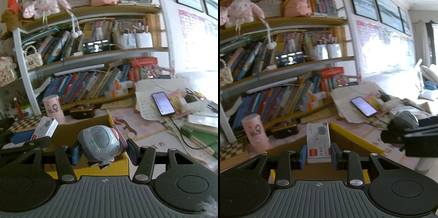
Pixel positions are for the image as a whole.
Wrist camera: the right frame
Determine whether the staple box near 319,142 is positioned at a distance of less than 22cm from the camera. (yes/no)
yes
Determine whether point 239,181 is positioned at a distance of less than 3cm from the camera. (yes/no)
no
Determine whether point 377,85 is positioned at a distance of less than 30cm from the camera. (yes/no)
no
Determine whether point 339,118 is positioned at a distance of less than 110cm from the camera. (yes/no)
yes
